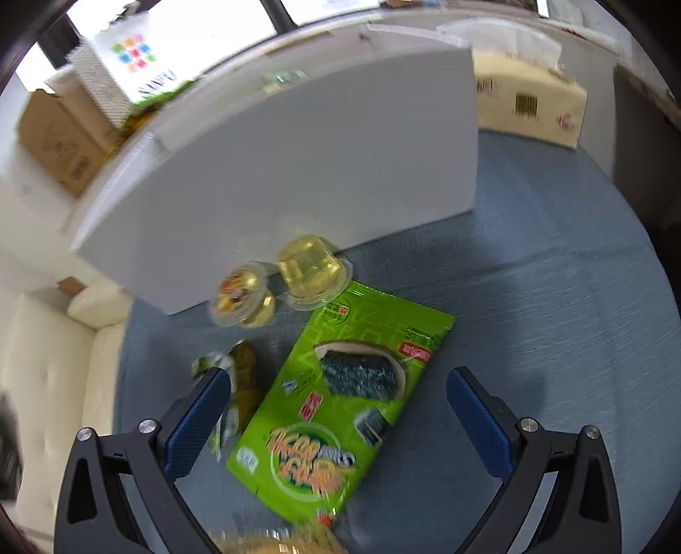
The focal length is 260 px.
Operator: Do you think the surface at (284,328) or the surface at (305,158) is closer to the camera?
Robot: surface at (305,158)
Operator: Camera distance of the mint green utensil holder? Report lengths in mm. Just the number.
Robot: no mint green utensil holder in this image
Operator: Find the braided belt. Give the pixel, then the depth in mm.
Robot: braided belt not visible
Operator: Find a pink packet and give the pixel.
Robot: not in the image
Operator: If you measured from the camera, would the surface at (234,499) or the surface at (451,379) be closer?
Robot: surface at (451,379)
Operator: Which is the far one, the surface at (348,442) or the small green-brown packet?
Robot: small green-brown packet
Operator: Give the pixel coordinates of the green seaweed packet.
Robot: (341,405)
